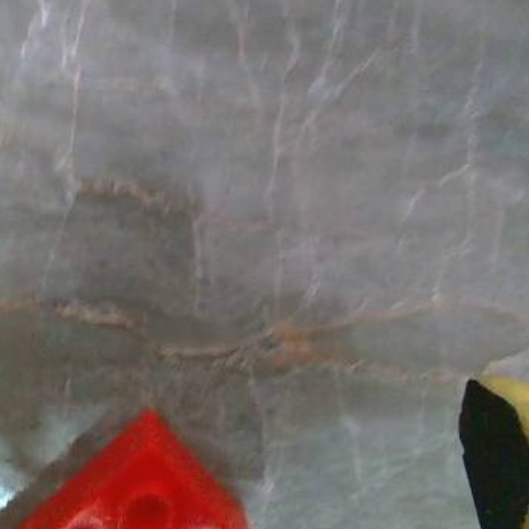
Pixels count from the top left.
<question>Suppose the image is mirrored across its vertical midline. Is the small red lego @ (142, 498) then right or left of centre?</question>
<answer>Right</answer>
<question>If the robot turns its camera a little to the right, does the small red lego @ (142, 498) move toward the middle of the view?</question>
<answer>No</answer>
